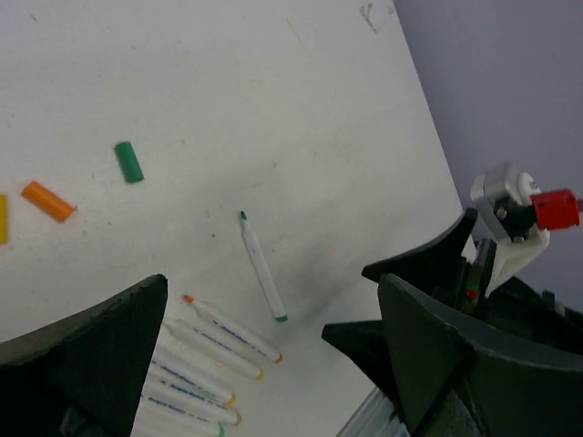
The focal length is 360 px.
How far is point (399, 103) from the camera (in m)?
0.548
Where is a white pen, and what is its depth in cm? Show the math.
Position in the image: (261, 269)
Edge pixels: (240, 213), (282, 321)
Size in the image = √((282 − 240)² + (321 − 213)²) = 116 px
Actual size ≈ 11.3 cm
Depth = focal length × actual size ÷ size in the image = 360 × 11.3 ÷ 116 = 35.1 cm
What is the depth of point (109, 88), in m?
0.274
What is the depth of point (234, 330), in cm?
31.2
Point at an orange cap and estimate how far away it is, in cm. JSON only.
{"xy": [35, 193], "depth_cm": 23.1}
